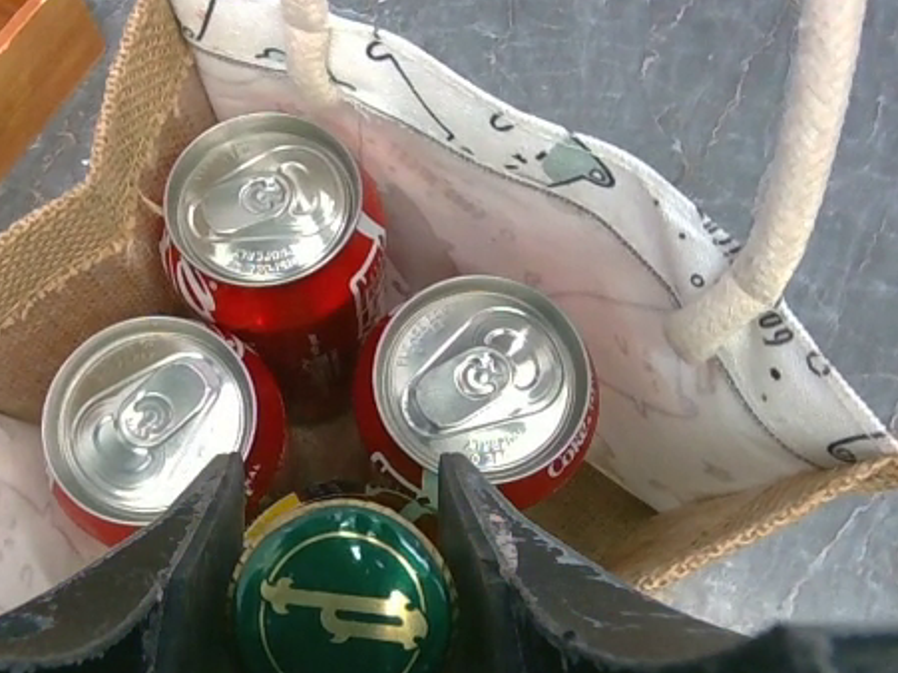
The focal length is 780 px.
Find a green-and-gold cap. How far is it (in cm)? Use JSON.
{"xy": [341, 590], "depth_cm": 10.1}
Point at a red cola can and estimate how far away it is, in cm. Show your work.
Pixel: (474, 371)
Endpoints: (357, 374), (597, 402)
Span in the image = sqrt((597 - 357)**2 + (402 - 374)**2) = 242 px
Physical span ~ 6.0 cm
Depth = focal length * physical span / span in the image = 780 * 6.0 / 242 = 19.3 cm
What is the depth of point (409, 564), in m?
0.094
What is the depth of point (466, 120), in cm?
18.4
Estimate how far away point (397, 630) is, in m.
0.074
